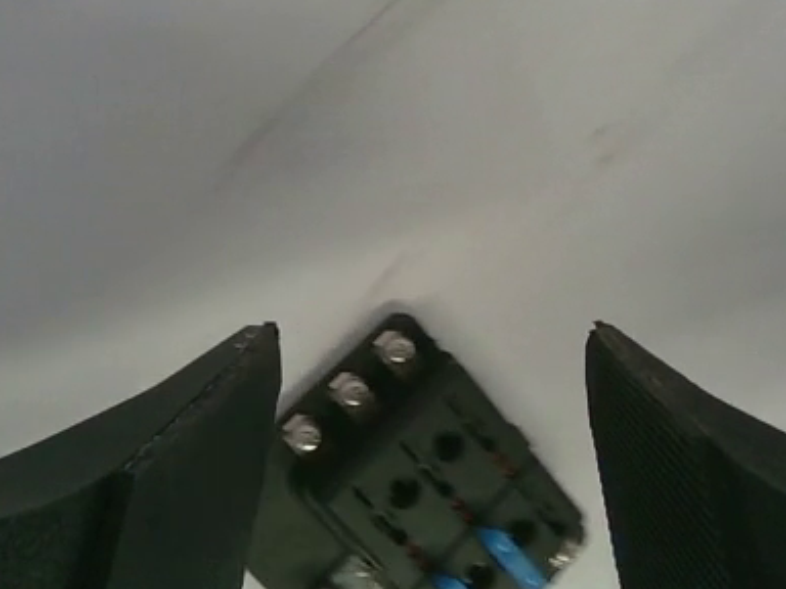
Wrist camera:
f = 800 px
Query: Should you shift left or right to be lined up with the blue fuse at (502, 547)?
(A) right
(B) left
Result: A
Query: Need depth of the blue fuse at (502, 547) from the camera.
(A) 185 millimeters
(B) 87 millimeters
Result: A
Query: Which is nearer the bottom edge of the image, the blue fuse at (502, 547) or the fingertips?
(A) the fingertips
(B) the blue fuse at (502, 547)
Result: B
